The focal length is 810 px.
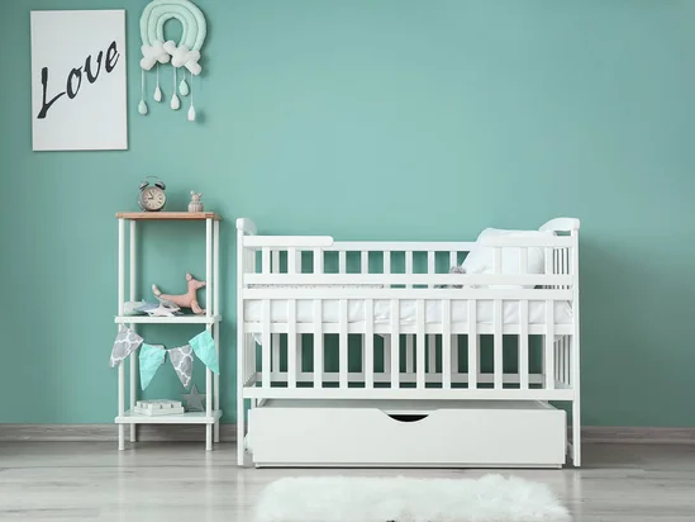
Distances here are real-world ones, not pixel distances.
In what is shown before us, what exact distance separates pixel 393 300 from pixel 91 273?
1.29 meters

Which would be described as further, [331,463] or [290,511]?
[331,463]

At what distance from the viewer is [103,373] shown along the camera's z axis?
3.21 metres

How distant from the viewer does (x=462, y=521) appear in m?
2.02

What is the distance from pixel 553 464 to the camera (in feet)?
8.53

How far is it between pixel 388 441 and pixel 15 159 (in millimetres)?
1854

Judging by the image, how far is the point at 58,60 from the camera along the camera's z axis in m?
3.20

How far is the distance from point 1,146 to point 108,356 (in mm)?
935

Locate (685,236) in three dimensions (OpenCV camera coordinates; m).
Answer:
(1.32, -0.10, 3.15)

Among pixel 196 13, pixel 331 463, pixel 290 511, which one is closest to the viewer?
pixel 290 511

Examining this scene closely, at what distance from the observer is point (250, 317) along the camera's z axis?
2.67m

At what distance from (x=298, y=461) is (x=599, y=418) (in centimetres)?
127

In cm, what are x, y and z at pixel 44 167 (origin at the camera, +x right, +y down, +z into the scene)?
(-120, -37, 322)

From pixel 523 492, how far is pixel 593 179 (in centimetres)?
141

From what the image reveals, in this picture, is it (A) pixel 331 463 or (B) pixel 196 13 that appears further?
(B) pixel 196 13

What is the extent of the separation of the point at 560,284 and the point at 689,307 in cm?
81

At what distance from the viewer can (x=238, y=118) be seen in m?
3.22

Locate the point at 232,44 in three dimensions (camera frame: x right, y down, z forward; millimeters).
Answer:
(-456, -854, 3211)

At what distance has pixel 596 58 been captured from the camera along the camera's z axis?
10.4 feet

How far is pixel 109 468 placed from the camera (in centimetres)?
268

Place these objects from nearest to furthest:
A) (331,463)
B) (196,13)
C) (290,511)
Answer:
1. (290,511)
2. (331,463)
3. (196,13)

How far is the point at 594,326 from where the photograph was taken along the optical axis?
124 inches
